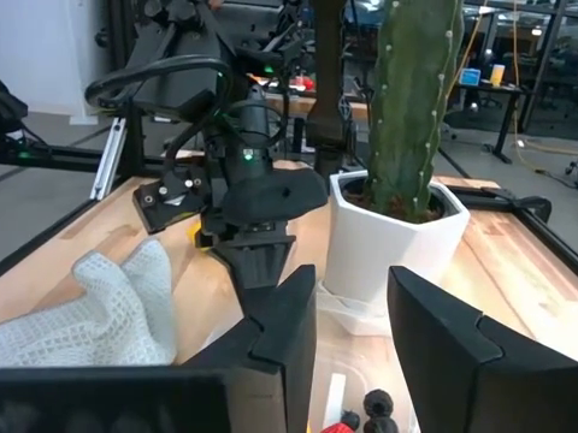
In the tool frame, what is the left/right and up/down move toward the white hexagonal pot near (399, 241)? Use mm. Go 57 mm right and 90 mm down.
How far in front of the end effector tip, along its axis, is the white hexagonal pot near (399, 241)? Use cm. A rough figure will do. Estimated 23 cm.
